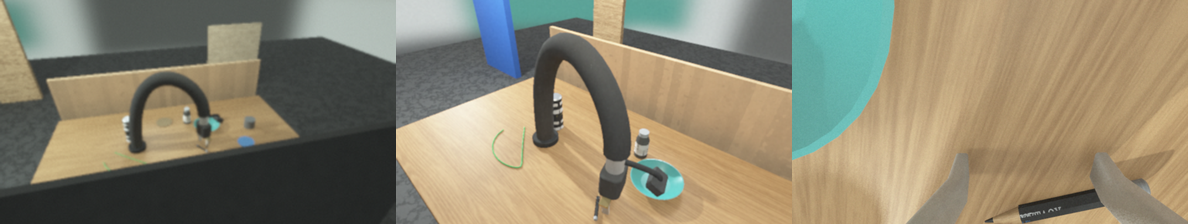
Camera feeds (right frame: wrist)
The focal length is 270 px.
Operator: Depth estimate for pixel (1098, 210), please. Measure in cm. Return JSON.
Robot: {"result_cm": 15.6}
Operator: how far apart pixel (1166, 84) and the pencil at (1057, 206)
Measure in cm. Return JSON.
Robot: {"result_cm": 7.8}
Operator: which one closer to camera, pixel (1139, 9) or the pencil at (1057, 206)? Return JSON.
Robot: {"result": "pixel (1139, 9)"}
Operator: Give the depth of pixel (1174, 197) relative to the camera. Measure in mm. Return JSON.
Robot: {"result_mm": 151}
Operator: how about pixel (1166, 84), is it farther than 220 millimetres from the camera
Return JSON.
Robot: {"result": false}
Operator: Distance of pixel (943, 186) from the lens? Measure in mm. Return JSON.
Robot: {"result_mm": 107}
